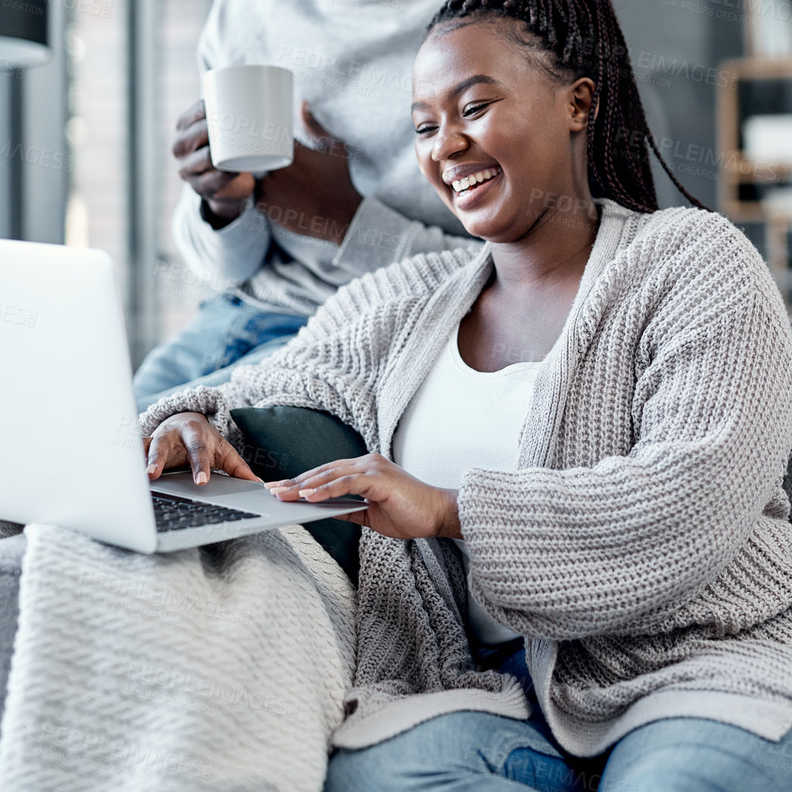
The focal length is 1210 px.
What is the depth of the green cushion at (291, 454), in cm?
132.5
